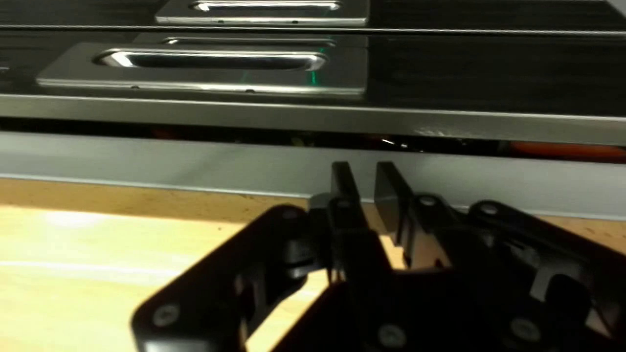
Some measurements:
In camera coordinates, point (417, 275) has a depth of 9.1 centimeters.
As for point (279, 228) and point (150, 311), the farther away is point (279, 228).
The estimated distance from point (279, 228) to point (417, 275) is 4.4 centimeters.
